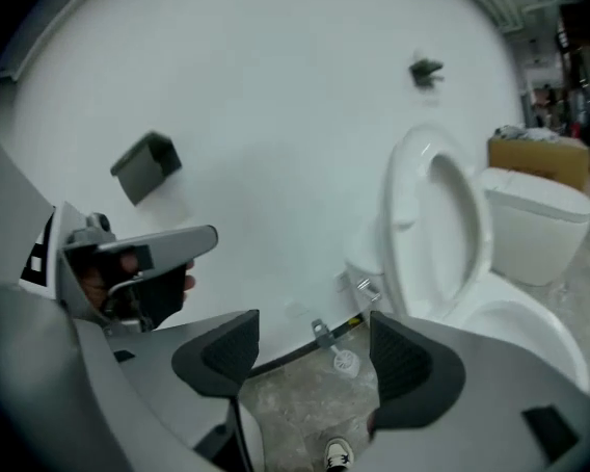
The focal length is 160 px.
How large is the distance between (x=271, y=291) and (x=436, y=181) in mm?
619

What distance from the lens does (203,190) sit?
1.438 ft

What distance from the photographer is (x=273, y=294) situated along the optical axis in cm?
60.1

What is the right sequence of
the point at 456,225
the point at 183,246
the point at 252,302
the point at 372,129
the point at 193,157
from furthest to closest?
the point at 252,302, the point at 372,129, the point at 193,157, the point at 456,225, the point at 183,246

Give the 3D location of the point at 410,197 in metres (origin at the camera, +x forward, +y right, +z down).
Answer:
(0.200, 0.176, -0.061)

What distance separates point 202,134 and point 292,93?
0.976 feet

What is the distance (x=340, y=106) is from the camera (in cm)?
41.8

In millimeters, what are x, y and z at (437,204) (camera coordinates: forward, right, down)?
(253, 301, -68)

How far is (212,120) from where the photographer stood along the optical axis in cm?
37.7

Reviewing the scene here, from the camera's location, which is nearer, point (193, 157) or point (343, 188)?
point (193, 157)

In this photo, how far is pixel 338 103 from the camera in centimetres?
41.4

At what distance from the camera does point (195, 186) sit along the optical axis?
0.430 m

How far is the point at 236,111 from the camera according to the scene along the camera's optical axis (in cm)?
38.1

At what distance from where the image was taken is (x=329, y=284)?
63.9cm

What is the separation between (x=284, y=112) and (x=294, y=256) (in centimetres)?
47.4

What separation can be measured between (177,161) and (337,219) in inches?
21.63

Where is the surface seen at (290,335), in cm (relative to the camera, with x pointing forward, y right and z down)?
(68.9, -3.0, 47.8)

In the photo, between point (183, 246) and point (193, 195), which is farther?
point (193, 195)

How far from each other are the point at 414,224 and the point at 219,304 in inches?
26.38

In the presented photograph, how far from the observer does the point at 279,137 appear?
429 millimetres

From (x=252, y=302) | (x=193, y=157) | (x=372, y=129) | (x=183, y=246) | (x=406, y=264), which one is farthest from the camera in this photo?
(x=252, y=302)

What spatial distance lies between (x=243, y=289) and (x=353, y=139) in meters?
0.669

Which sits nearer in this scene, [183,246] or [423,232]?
[183,246]
